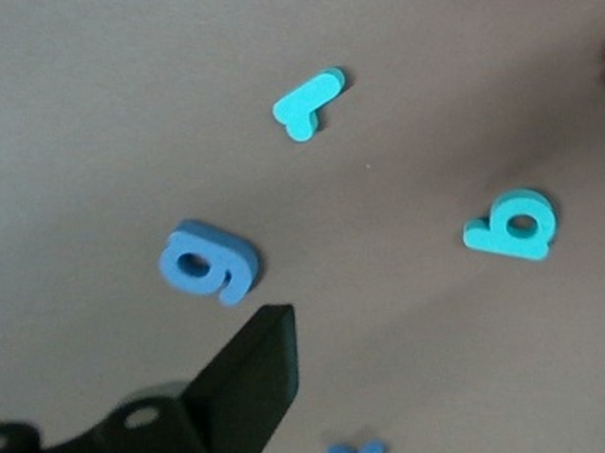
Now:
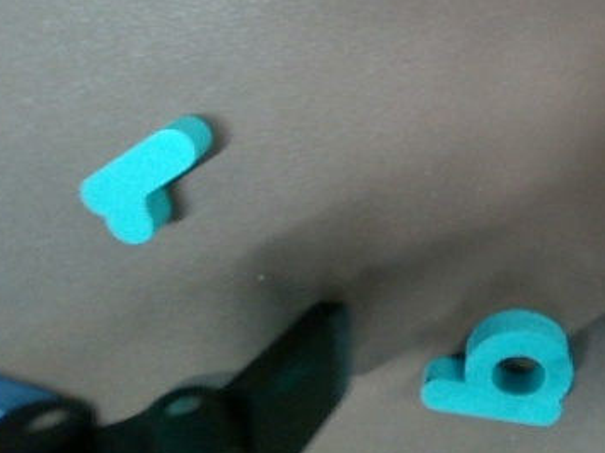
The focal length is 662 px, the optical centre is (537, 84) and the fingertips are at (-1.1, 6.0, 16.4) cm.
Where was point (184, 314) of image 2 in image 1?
[321, 189]
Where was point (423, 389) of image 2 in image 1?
[464, 234]
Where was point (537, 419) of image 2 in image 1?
[533, 255]
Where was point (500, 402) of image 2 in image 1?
[511, 243]
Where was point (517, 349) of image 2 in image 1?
[521, 210]
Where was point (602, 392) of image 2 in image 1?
[573, 239]
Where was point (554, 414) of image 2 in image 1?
[544, 252]
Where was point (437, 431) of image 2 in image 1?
[473, 262]
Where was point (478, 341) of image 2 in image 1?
[498, 204]
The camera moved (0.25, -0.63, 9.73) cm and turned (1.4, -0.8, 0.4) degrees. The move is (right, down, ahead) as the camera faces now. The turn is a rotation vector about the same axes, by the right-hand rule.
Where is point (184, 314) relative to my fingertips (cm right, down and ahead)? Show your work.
Same point in image 1: (321, 189)
Lens distortion: small
Corrected for the turn = (321, 189) rotated by (-1.4, 0.8, -0.4) degrees = (331, 207)
Parallax in x = 331 − 184 = 147 px
Pixels from centre = 331 − 537 = -206 px
Depth = (focal length × move right − pixels from centre × move ahead) / parallax = (662 × 0.25 − (-206) × 9.73) / 147 = (165.5 − (-2004.38)) / 147 = 2169.88 / 147 = 14.8 cm
Right of the camera = (x − centre x) × depth / focal length = (184 − 537) × 14.8 / 662 = -7.9 cm
Down from the camera = (y − centre y) × depth / focal length = (314 − 84) × 14.8 / 662 = 5.1 cm
Offset = (right, down, depth) − fingertips = (-7.9, 5.1, 14.8) − (-1.1, 6.0, 16.4) = (-6.8, -0.9, -1.6) cm
Between the fingers? no
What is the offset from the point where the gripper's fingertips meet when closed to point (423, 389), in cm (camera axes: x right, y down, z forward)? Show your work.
Same point in image 1: (464, 234)
Lens distortion: small
Corrected for the turn = (464, 234) rotated by (-1.4, 0.8, -0.4) degrees = (474, 251)
Parallax in y = 251 − 389 = -138 px
Pixels from centre = 251 − 84 = 167 px
Depth = (focal length × move down − pixels from centre × move ahead) / parallax = (662 × (-0.63) − 167 × 9.73) / (-138) = (-417.06 − 1624.91) / (-138) = -2041.97 / (-138) = 14.8 cm
Right of the camera = (x − centre x) × depth / focal length = (423 − 537) × 14.8 / 662 = -2.5 cm
Down from the camera = (y − centre y) × depth / focal length = (389 − 84) × 14.8 / 662 = 6.8 cm
Offset = (right, down, depth) − fingertips = (-2.5, 6.8, 14.8) − (-1.1, 6.0, 16.4) = (-1.4, 0.8, -1.6) cm
Between the fingers? yes
